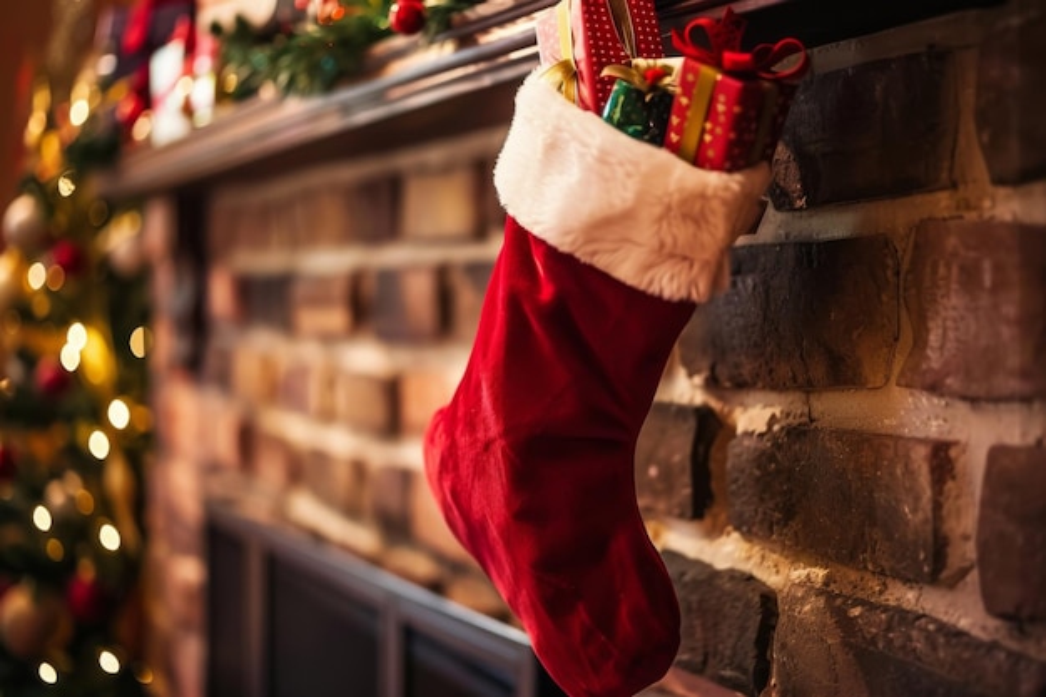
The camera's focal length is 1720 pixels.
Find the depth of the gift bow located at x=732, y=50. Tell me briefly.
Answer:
Roughly 1.38 metres from the viewpoint.
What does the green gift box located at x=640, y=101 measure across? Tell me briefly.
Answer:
0.06 metres, roughly.
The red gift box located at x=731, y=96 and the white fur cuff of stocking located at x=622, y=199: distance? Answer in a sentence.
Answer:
It's about 0.12 metres.
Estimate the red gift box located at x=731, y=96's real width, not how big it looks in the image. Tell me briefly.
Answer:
Just about 0.09 metres.
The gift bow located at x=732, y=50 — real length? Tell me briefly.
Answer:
0.11 metres, roughly.
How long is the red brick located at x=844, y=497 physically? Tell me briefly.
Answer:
Probably 0.18 metres.
